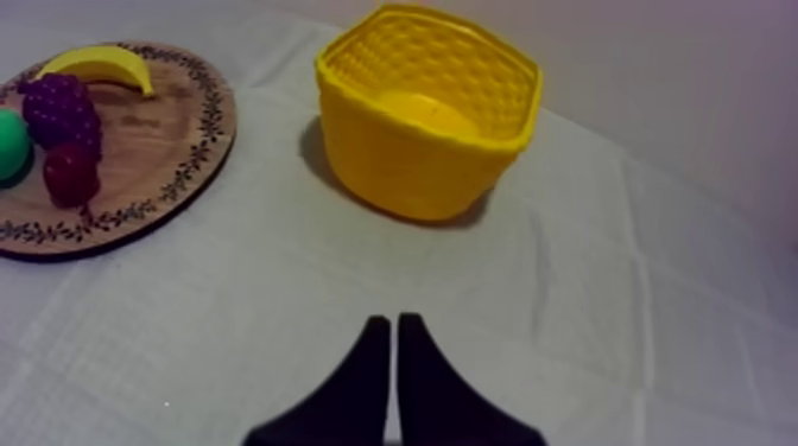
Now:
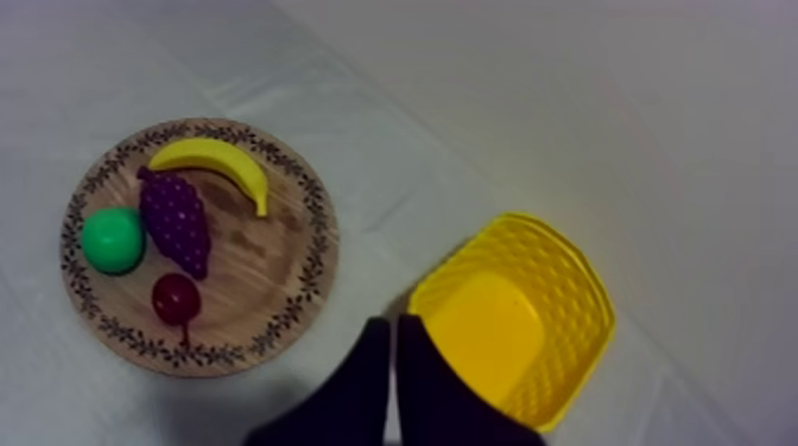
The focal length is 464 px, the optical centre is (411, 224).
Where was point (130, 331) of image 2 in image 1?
[25, 227]
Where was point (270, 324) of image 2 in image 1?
[177, 172]
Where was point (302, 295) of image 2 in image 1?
[206, 140]
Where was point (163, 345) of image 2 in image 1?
[63, 227]
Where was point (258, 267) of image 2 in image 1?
[154, 136]
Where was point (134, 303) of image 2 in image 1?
[28, 203]
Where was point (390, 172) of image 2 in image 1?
[267, 44]
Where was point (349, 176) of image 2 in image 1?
[228, 53]
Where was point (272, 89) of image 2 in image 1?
[136, 19]
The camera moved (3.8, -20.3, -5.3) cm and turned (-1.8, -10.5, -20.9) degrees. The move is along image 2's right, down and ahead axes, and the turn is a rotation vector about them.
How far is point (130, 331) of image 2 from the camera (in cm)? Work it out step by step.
Same point in image 1: (25, 227)
Lens distortion: too large to triangulate
Estimated depth ≈ 36.4 cm
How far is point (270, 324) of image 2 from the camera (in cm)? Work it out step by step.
Same point in image 1: (177, 172)
Lens distortion: too large to triangulate
Estimated depth ≈ 42.0 cm
